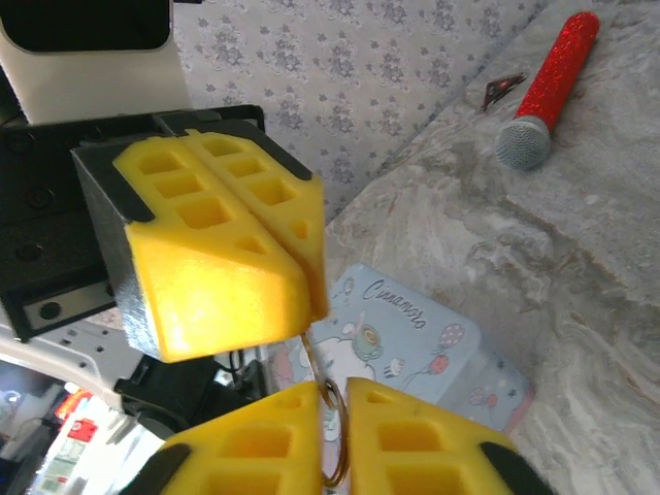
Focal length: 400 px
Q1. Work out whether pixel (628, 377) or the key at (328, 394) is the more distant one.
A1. pixel (628, 377)

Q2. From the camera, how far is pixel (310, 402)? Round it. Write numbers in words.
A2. eight centimetres

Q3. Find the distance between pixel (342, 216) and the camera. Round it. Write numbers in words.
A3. sixty-five centimetres

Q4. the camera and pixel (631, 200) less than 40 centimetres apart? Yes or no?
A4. yes

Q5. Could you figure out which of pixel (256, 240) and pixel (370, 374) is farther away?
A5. pixel (370, 374)

